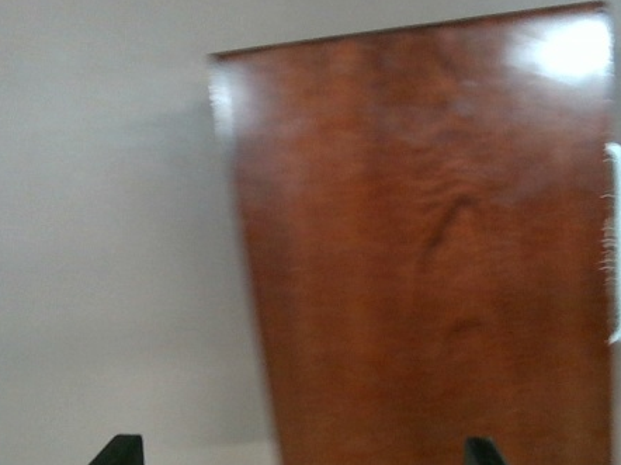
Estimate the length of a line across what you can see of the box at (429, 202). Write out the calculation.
True size: about 30.0 cm
Edge pixels: (406, 27), (462, 444)
Size in the image = sqrt((462 - 406)^2 + (444 - 27)^2) = 421 px
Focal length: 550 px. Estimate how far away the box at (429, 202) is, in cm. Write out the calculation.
Distance from the camera = focal length * true size / size in the image = 550 * 30.0 / 421 = 39.2 cm
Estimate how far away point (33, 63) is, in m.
0.572
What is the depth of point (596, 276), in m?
0.379
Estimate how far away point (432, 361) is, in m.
0.398
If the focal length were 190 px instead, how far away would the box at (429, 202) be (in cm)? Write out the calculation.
Distance from the camera = focal length * true size / size in the image = 190 * 30.0 / 421 = 13.5 cm
